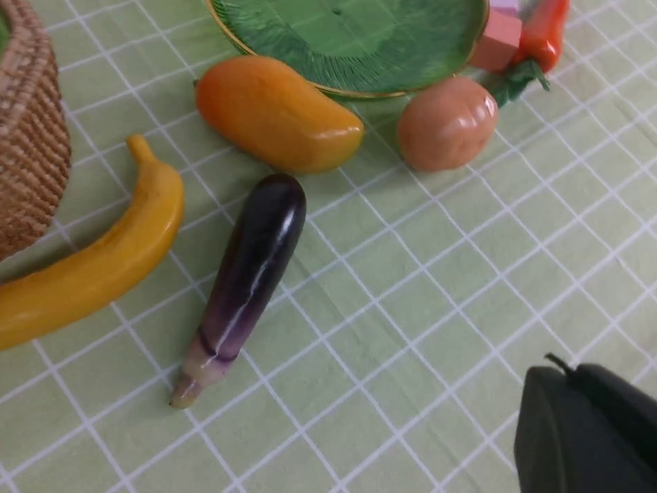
Query: depth of point column 512, row 300
In cm, please.
Result: 47.3 cm
Query: How much extra depth does point column 494, row 177 have over point column 554, row 468, in cm?
Result: 43.6 cm
Query: Please tell me the depth of point column 638, row 138 as seen from the camera. In cm, please.
Result: 59.6 cm
Query: How much further from the camera does point column 23, row 143 appear to be than point column 553, row 396, in cm?
Result: 21.2 cm
Query: the depth at point column 154, row 201, in cm?
Result: 39.2 cm
Query: I'm wondering how far point column 638, row 138 is from point column 512, row 300. In cm, please.
Result: 24.5 cm
